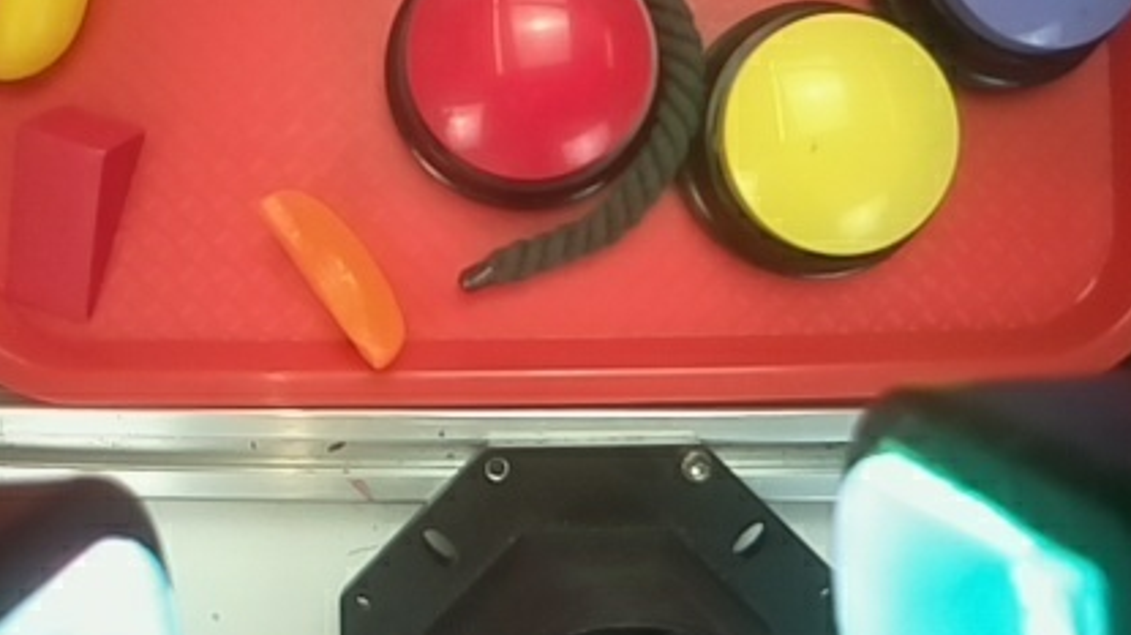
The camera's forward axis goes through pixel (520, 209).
quick one: x, y, z of the red wedge from the camera in millimeters? axes x right, y down, z forward.
=> (-138, 1, 271)
What translation vector, in millimeters, points from the camera to the orange slice? Axes: x right, y down, z forward.
=> (-53, 19, 263)
